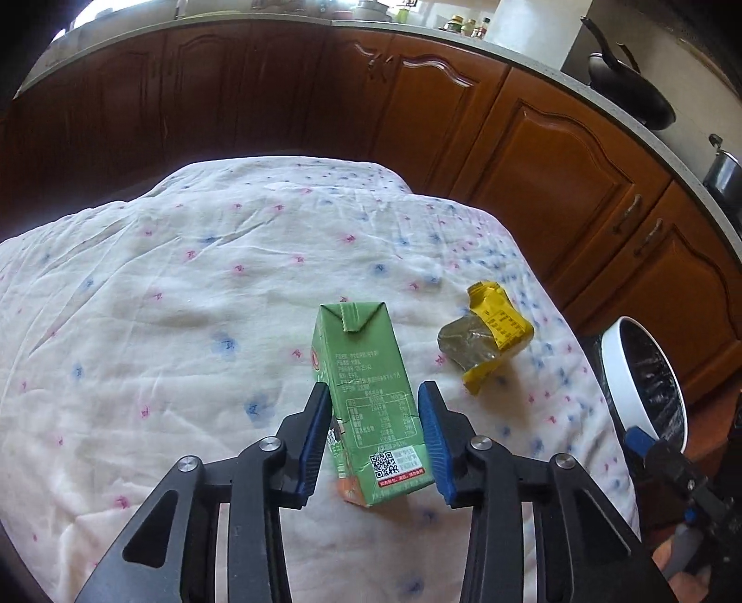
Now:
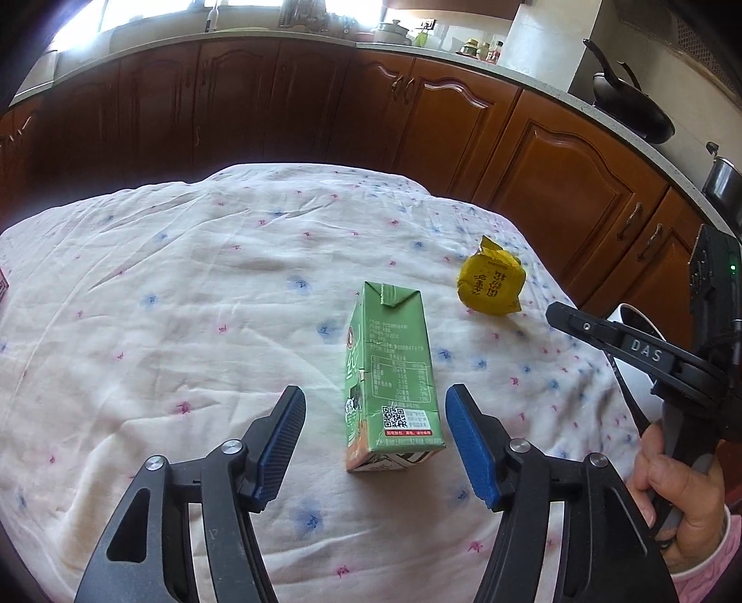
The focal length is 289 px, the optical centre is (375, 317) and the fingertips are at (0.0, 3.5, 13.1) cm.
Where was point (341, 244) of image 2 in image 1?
[280, 278]
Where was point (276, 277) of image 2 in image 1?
[199, 336]
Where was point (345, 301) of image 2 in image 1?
[278, 366]
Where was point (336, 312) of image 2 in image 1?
[267, 383]
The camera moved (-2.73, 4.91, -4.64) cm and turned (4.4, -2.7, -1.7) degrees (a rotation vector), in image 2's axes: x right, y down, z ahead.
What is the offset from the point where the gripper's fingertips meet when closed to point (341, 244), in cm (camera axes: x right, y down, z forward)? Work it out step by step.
Match in image 1: (280, 278)
Lens distortion: small
Without the rotation = (280, 278) rotated by (-4.4, 2.7, 1.7) degrees = (296, 298)
Parallax in y = 298 - 244 = 54 px
Pixels from centre = 298 - 317 = -19 px
Depth = (focal length * move down - pixels from centre * move ahead) / parallax = (289 * 4.91 - (-19) * (-4.64)) / 54 = (1418.99 - 88.16) / 54 = 1330.83 / 54 = 24.6 cm
Right of the camera ≈ -3.0 cm
Down from the camera ≈ -6.4 cm
From the fingertips = (right, down, depth) - fingertips = (-3.0, -6.4, 24.6) - (0.0, 3.5, 13.1) = (-3.0, -9.9, 11.5) cm
Would closing now pinch that exact spot? no
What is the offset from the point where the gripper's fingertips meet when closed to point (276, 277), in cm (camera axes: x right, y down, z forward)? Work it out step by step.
Match in image 1: (199, 336)
Lens distortion: large, but it has little effect on this depth
Without the rotation = (199, 336) rotated by (-4.4, 2.7, 1.7) degrees = (215, 353)
Parallax in y = 353 - 277 = 76 px
Pixels from centre = 353 - 317 = 36 px
Depth = (focal length * move down - pixels from centre * move ahead) / parallax = (289 * 4.91 - 36 * (-4.64)) / 76 = (1418.99 - (-167.04)) / 76 = 1586.03 / 76 = 20.9 cm
Right of the camera ≈ -7.6 cm
Down from the camera ≈ -3.0 cm
From the fingertips = (right, down, depth) - fingertips = (-7.6, -3.0, 20.9) - (0.0, 3.5, 13.1) = (-7.6, -6.5, 7.8) cm
Would closing now pinch that exact spot? no
